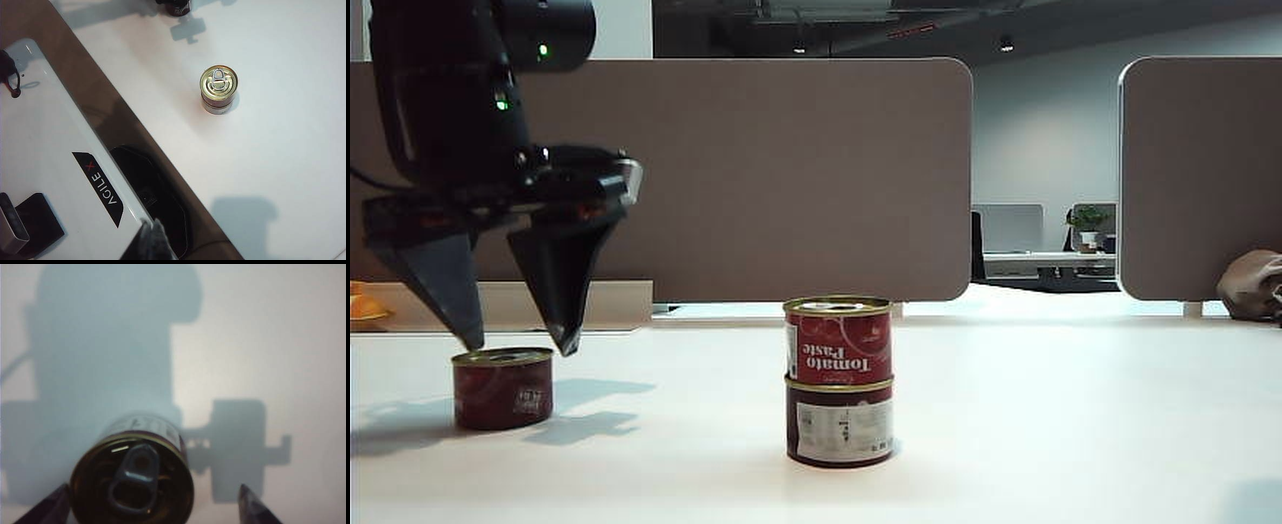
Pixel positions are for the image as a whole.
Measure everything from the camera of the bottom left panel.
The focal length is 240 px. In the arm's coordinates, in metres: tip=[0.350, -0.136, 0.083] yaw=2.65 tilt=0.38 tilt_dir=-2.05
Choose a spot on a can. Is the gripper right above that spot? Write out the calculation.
Can: pixel (132, 478)
Where the gripper would land: (155, 483)
Offset right in the image: about -0.009 m
Offset up in the image: about 0.003 m
Image right, in the arm's axes = (cos(yaw), sin(yaw)) = (cos(2.65), sin(2.65)) = (-0.882, 0.472)
Image up, in the arm's axes = (-sin(yaw), cos(yaw)) = (-0.472, -0.882)
Move = offset right * image right + offset up * image up = -0.009 * (-0.882, 0.472) + 0.003 * (-0.472, -0.882) = (0.007, -0.007) m
Goal = tip + move = (0.350, -0.136) + (0.007, -0.007) = (0.357, -0.143) m
Distance to move = sqrt(0.007^2 + (-0.007)^2) = 0.010 m
Lined up (within 0.02 m)? 0.010 < 0.02, so yes
